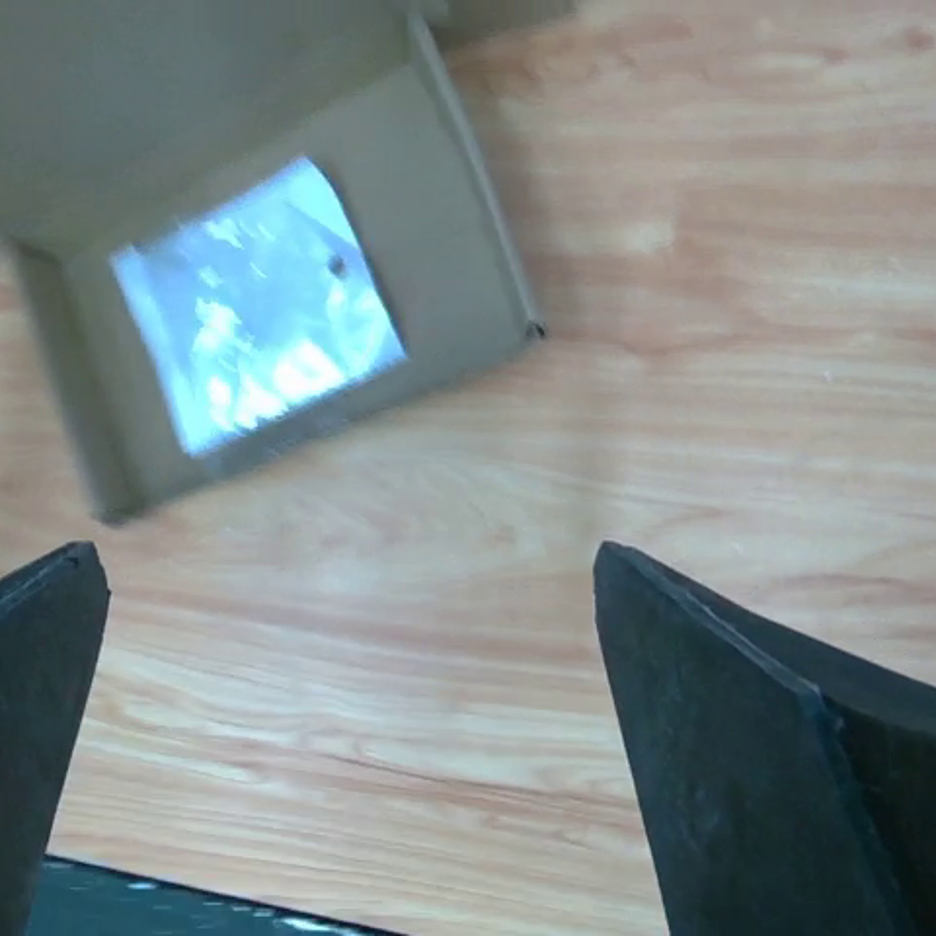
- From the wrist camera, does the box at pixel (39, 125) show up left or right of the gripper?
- left
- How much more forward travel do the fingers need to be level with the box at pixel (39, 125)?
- approx. 23.2 centimetres
